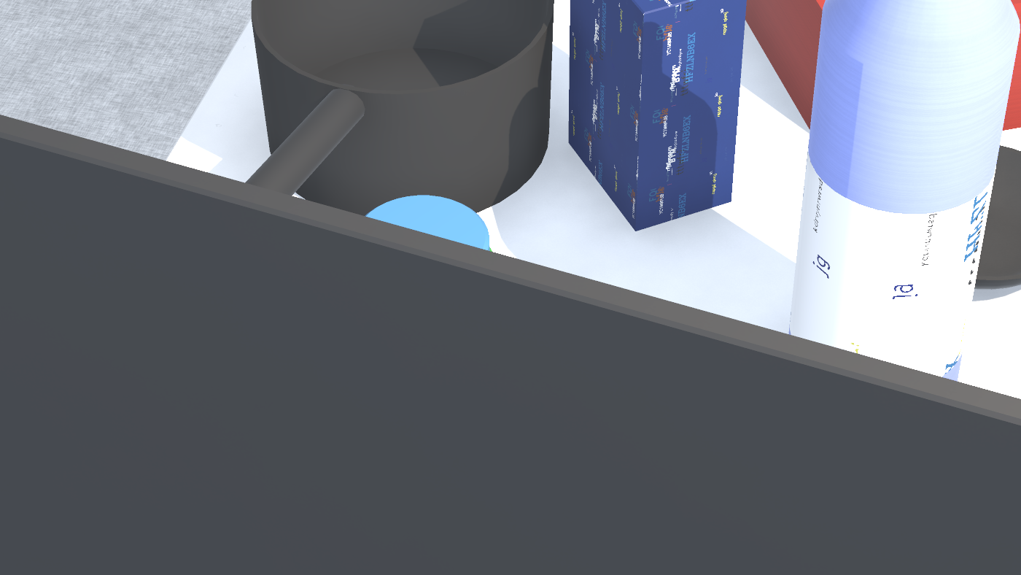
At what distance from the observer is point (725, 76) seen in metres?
1.203

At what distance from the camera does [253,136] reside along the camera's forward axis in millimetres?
1317

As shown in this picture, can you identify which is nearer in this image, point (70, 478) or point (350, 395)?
point (350, 395)

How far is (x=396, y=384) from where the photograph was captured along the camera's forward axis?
22.20 inches

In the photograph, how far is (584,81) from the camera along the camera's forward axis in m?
1.255

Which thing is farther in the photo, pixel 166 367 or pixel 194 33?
pixel 194 33

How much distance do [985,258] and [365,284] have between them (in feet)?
2.438

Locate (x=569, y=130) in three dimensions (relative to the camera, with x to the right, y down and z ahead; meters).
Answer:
(0.034, -0.091, 1.301)

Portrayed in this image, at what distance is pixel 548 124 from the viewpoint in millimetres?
1293

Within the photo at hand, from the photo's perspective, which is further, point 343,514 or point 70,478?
point 70,478

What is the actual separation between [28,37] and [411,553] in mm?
2372

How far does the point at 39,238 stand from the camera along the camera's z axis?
58.4 centimetres

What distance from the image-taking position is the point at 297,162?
1.130 metres

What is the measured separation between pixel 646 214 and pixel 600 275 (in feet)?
0.156

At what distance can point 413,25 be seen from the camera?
1.362 meters

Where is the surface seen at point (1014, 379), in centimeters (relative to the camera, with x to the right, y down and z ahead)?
(26.2, 4.8, 116.2)

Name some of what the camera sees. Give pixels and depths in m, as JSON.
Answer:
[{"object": "pot", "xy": [403, 130], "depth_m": 1.207}]

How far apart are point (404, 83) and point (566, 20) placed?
0.395 ft
